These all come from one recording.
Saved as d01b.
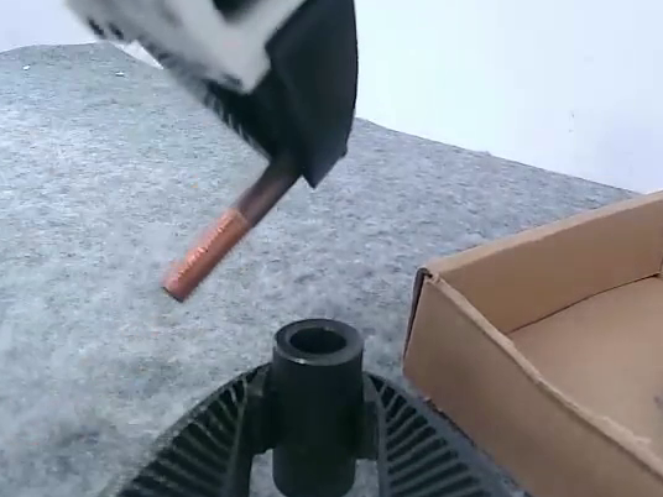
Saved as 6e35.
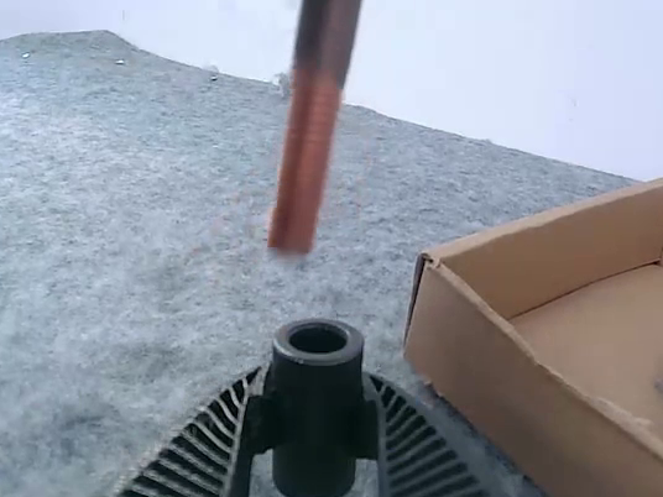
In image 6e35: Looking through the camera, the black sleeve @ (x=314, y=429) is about 111mm away.
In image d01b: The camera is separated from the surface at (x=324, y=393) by 112mm.
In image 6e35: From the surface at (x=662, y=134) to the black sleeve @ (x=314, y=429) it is 332mm.
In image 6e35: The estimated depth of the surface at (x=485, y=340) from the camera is 145mm.
